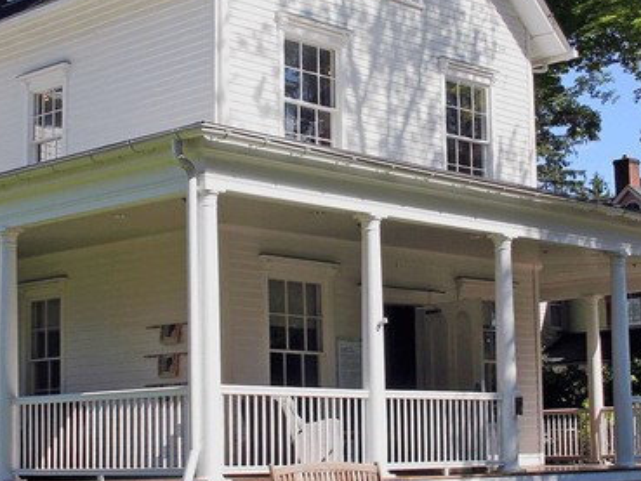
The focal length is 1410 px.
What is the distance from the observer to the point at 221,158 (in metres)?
13.7

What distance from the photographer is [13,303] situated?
1579 centimetres

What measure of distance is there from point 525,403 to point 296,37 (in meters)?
6.59

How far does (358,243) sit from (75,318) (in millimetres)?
4035

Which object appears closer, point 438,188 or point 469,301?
point 438,188

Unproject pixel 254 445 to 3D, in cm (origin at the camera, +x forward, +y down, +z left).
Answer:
(1455, 212, 68)

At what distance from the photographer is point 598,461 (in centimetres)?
2192

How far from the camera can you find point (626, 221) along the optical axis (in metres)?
18.7

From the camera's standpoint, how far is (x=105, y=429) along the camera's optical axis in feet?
49.0

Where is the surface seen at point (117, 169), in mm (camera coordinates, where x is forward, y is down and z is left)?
(14392, -728, 2078)

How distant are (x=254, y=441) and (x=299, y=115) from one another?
540 centimetres

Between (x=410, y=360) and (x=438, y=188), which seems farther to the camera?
(x=410, y=360)

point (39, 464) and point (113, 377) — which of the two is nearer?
point (39, 464)

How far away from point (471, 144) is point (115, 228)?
602 cm

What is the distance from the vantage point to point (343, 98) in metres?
19.1

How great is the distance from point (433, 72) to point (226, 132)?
7.79m

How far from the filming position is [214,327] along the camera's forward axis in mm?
13650

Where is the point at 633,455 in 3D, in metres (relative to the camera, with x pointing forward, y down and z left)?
(18.16, 2.75, -3.99)

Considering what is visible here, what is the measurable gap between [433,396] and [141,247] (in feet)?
15.6

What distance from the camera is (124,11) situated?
737 inches

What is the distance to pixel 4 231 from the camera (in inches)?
622
